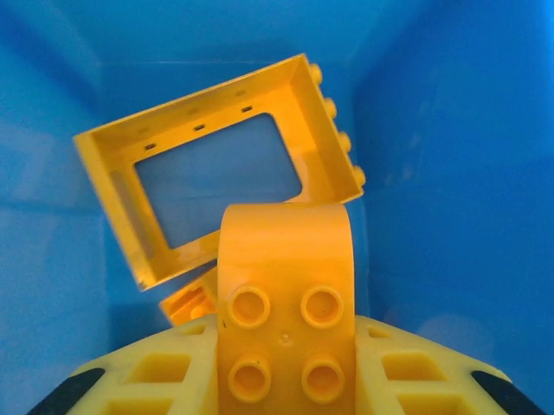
depth from camera for the spot at pixel (x=439, y=107)
Use a full sentence. The estimated depth of the spot at pixel (x=439, y=107) from the camera is 11.1 cm.
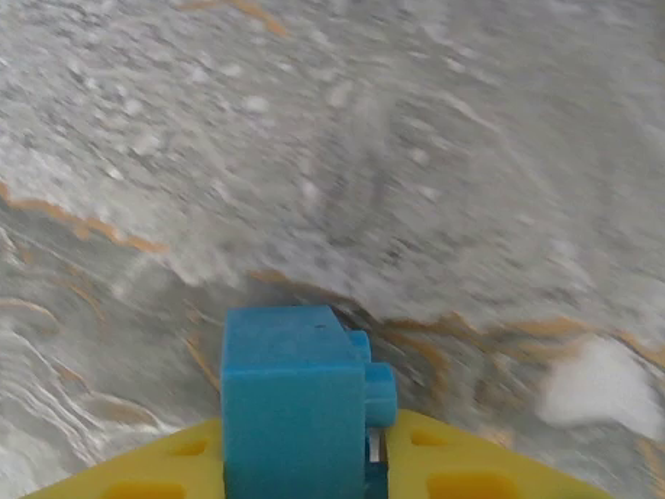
depth from camera for the spot at pixel (x=612, y=305)
Use a full sentence. The estimated depth of the spot at pixel (x=612, y=305) from the camera is 10.4 cm.
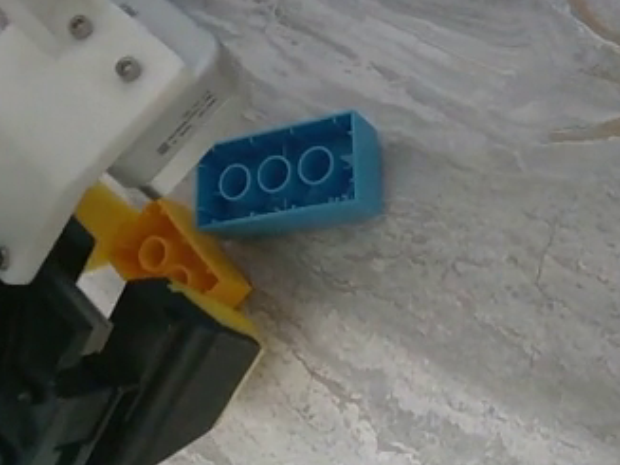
depth from camera for the spot at pixel (x=270, y=268)
Use a full sentence. The estimated depth of the spot at pixel (x=270, y=268) from the camera is 27.3 cm.
